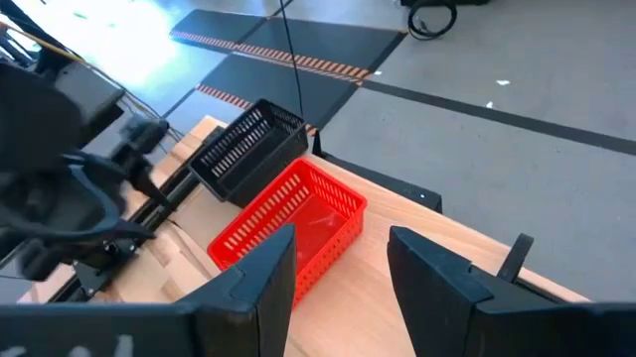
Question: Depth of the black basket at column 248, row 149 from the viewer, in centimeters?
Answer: Approx. 52.6 centimeters

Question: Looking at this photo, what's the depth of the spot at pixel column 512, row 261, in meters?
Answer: Approx. 0.272 meters

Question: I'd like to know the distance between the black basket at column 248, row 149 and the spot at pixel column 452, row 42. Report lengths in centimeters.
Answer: Approx. 182.9 centimeters

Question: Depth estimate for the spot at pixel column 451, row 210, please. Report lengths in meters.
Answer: Approx. 1.304 meters

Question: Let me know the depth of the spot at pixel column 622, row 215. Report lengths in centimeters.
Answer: Approx. 109.7 centimeters

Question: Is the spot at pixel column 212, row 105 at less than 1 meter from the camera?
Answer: No

